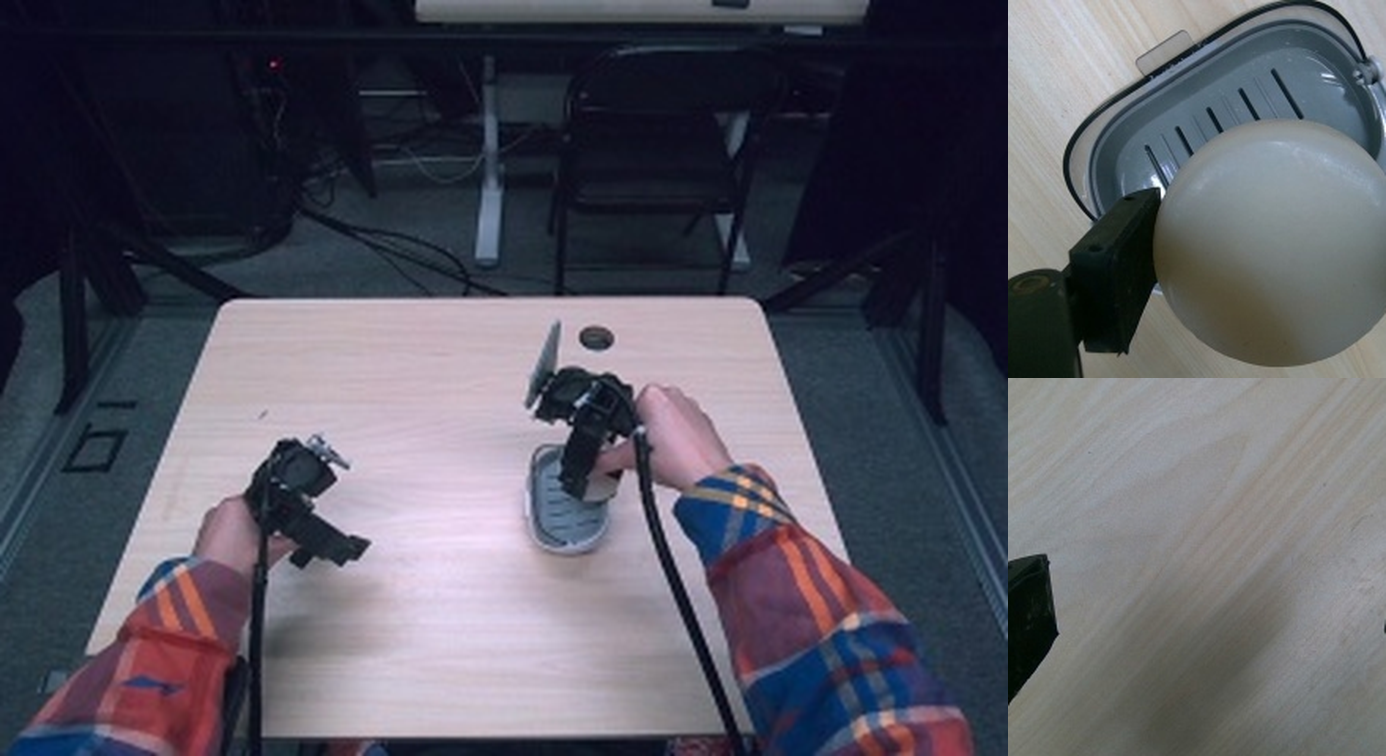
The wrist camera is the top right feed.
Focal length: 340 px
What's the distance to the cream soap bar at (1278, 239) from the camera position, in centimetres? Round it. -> 8
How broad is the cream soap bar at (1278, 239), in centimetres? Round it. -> 6
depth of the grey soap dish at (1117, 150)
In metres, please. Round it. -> 0.18
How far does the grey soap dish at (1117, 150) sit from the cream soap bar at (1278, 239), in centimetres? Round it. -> 13
